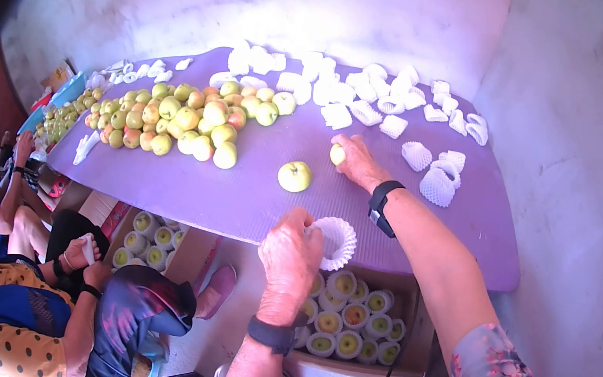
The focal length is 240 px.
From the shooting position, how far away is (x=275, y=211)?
463mm

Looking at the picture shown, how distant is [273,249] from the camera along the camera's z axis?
0.928 ft

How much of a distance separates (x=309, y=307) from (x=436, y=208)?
435 mm

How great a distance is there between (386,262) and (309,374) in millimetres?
497

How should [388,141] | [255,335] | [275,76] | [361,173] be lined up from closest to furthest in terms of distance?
[255,335] → [361,173] → [388,141] → [275,76]

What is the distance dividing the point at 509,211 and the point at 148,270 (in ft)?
2.962

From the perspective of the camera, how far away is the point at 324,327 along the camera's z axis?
59.3cm

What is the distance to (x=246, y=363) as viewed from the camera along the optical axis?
0.711 feet

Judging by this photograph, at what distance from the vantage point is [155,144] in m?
0.546

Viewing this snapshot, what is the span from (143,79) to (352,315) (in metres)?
1.414

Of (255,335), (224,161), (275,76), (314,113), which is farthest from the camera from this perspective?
(275,76)

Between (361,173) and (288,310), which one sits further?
(361,173)

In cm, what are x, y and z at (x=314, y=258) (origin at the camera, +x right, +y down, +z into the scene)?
(1.6, 8.4, 27.8)

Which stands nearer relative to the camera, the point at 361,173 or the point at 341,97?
the point at 361,173

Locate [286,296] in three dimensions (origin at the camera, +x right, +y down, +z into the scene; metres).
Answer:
(-0.018, 0.122, 0.252)

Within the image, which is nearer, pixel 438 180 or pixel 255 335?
pixel 255 335

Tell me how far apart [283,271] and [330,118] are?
1.505 ft

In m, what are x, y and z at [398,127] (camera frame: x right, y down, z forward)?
(0.255, -0.169, 0.589)

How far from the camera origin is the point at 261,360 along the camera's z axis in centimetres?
21.8

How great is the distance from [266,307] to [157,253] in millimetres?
627

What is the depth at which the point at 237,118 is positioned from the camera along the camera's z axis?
57.9cm

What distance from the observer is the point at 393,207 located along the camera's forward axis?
0.325 m

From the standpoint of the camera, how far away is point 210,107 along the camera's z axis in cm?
51.2
